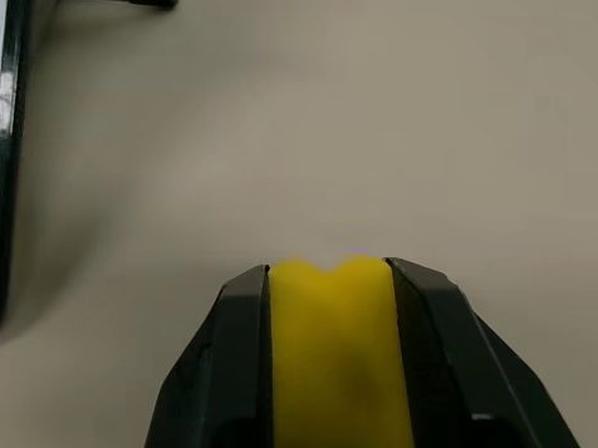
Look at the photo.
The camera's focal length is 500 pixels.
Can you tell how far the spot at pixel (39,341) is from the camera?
Estimated at 3.7 in.
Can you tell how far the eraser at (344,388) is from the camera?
Estimated at 3.3 in.
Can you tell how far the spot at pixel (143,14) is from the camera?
Estimated at 5.0 in.
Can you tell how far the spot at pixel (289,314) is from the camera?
Estimated at 3.5 in.
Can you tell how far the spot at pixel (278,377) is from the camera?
Estimated at 3.3 in.
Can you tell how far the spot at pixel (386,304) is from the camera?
Estimated at 3.5 in.
